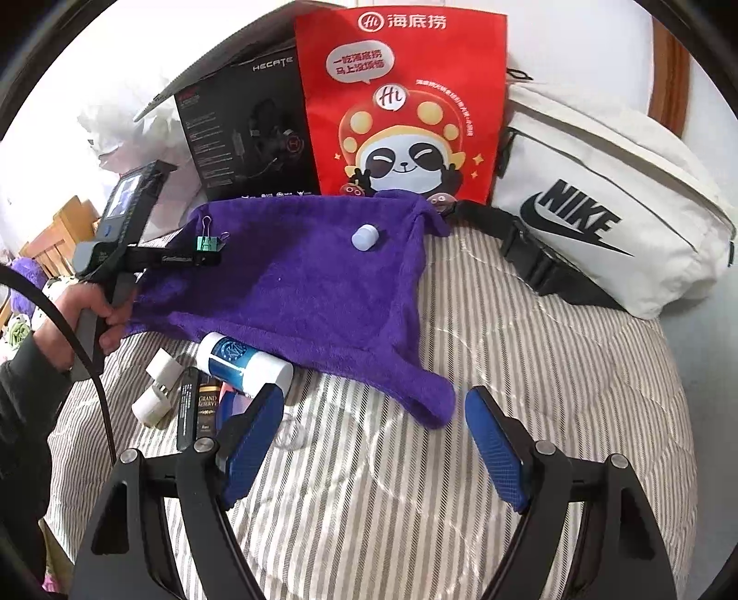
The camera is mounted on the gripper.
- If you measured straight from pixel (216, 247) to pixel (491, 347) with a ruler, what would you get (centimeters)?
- 34 cm
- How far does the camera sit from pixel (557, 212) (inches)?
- 10 in
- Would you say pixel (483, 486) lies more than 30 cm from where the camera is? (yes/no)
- no
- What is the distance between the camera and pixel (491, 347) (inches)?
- 9 in
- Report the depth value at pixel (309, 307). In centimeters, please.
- 26 cm
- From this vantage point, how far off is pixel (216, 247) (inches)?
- 13 in
